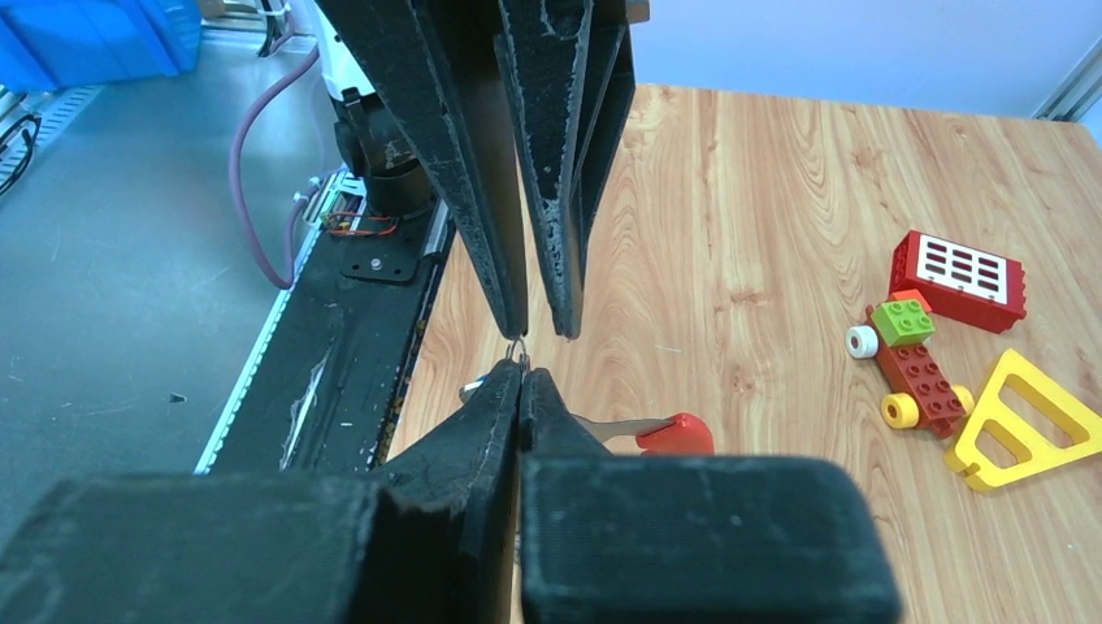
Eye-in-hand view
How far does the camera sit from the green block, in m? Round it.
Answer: 0.44 m
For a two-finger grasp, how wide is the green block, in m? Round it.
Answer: 0.04 m
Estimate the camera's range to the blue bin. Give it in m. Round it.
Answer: 0.64 m
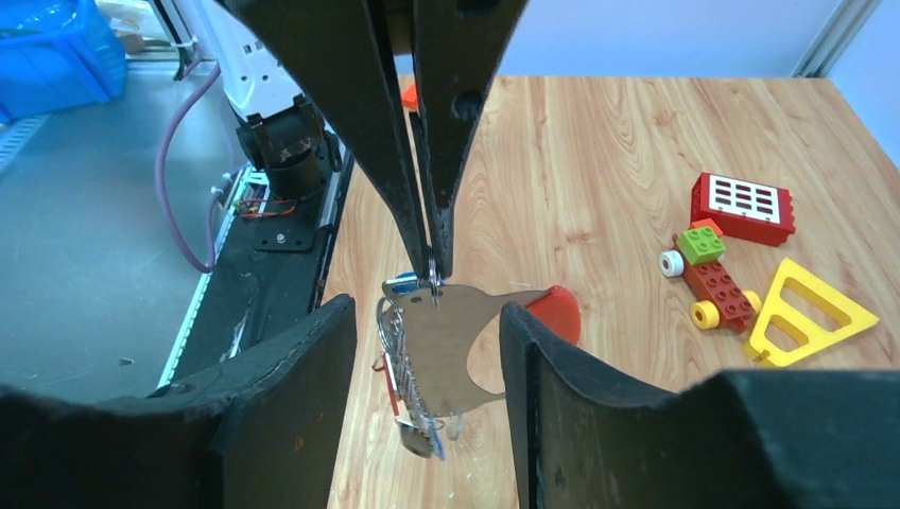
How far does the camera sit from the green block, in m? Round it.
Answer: 0.46 m
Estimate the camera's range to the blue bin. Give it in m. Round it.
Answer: 0.65 m
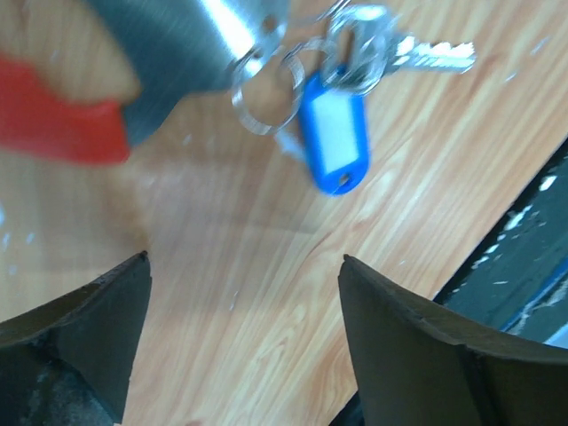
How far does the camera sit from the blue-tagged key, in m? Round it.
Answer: 0.12 m
